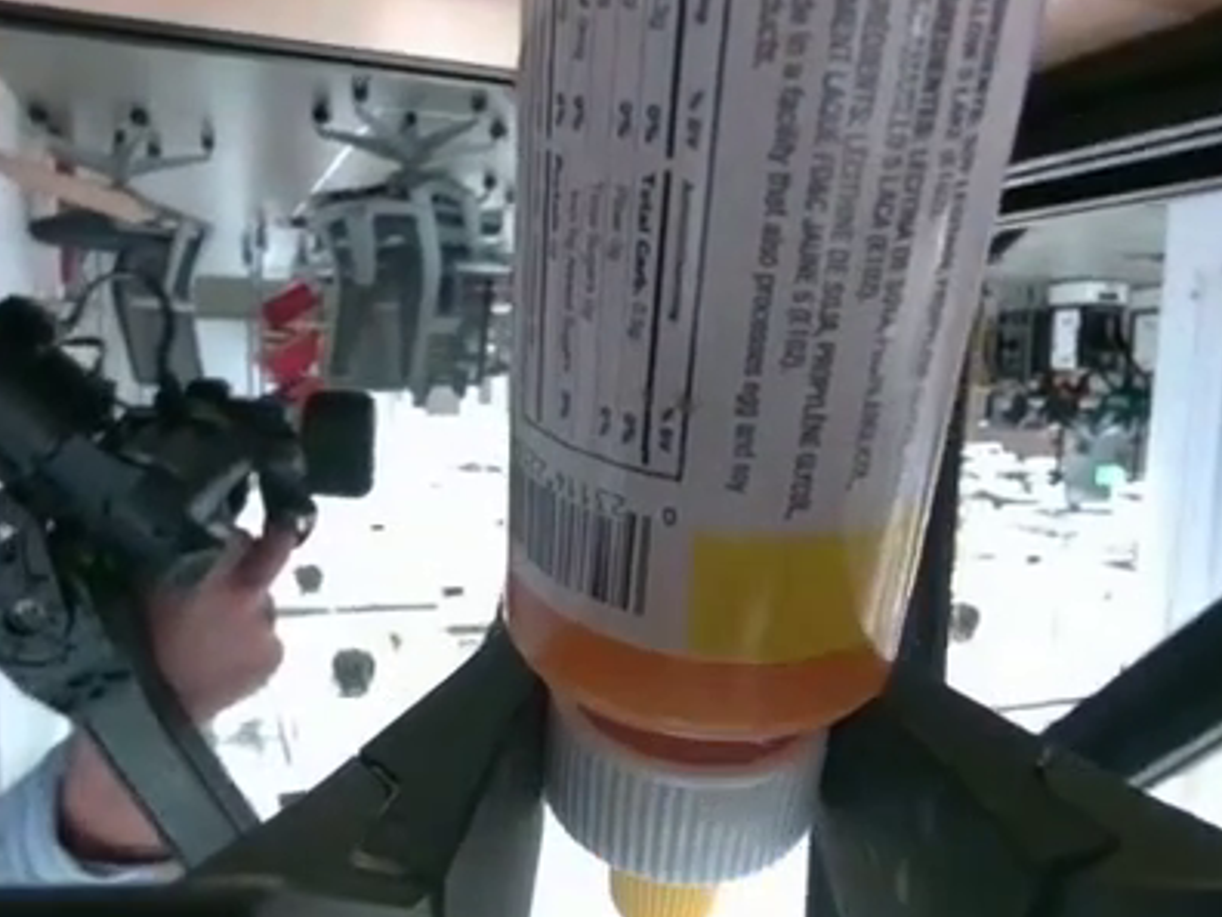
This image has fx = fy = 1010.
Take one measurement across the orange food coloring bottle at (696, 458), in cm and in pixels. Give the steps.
Real span ≈ 3.2 cm
Endpoints: (511, 453), (940, 465)
Apparent span = √((940 - 511)² + (465 - 453)²) = 429 px
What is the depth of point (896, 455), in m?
0.070
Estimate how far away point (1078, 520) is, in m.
3.381
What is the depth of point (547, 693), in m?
0.091
